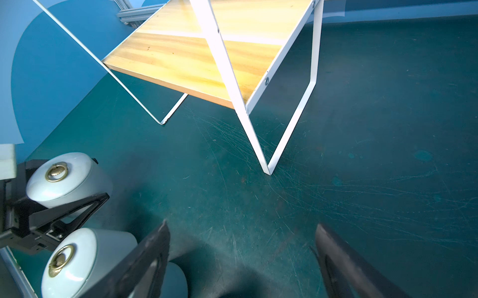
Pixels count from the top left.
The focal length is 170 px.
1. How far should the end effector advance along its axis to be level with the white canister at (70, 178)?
The white canister at (70, 178): 12.1 cm.
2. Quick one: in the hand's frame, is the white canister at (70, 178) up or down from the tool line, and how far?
Move 5.6 cm down.
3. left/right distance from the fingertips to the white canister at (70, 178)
Estimate: 23.3 cm to the left.
